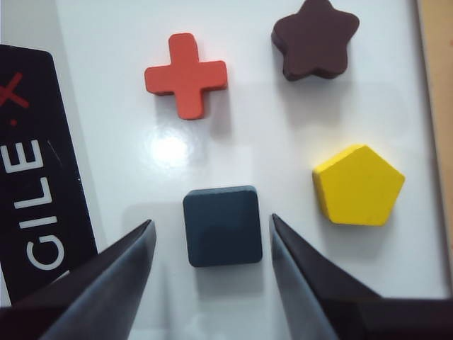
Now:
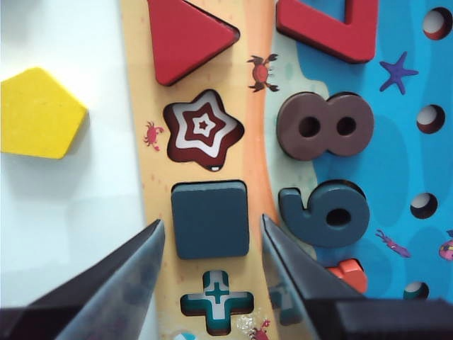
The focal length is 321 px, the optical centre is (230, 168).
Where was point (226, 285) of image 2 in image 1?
out of view
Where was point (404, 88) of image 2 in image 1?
out of view
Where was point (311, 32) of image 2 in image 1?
out of view
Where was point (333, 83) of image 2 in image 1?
out of view
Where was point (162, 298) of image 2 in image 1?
out of view
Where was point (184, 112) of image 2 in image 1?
out of view
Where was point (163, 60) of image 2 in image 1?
out of view
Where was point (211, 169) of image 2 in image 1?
out of view
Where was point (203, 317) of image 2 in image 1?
out of view
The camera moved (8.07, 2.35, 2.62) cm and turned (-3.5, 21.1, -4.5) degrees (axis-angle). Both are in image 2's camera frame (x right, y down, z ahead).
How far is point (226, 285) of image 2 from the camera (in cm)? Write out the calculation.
In image 1: out of view, so can't triangulate
Estimated depth ≈ 17.0 cm
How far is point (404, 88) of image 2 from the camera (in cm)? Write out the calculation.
In image 1: out of view, so can't triangulate
Estimated depth ≈ 14.5 cm
